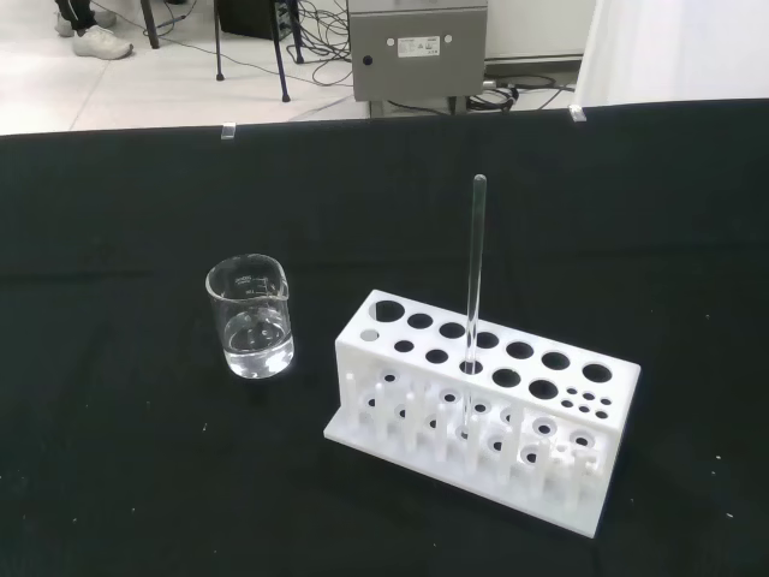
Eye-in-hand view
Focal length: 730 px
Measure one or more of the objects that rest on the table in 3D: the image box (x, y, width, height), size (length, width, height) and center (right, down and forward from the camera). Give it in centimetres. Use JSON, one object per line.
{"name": "white test tube rack", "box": [324, 291, 316, 246], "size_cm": [22.5, 9.5, 9.0], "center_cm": [7.2, 9.4, 59.0]}

